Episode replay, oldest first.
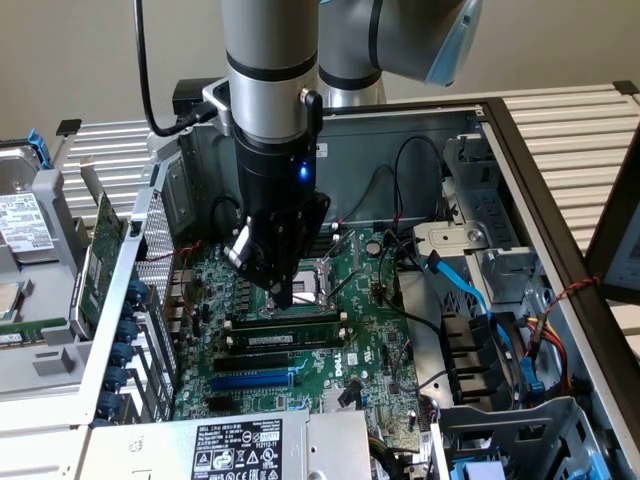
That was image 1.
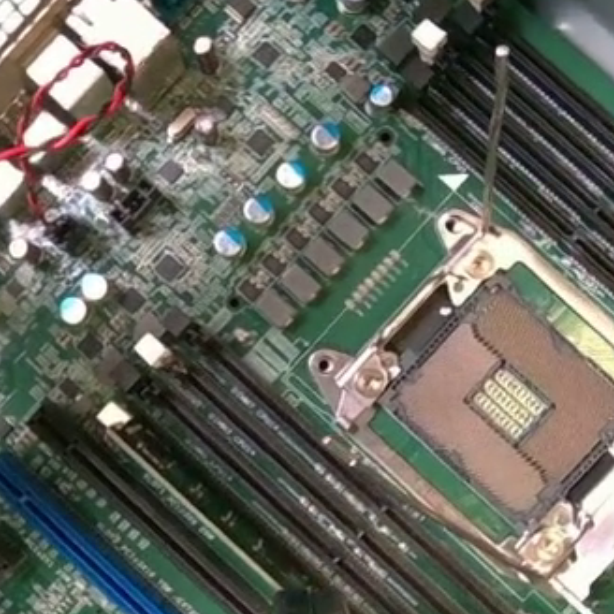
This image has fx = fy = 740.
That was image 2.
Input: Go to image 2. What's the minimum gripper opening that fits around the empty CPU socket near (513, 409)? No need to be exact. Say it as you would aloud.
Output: Seven centimetres.
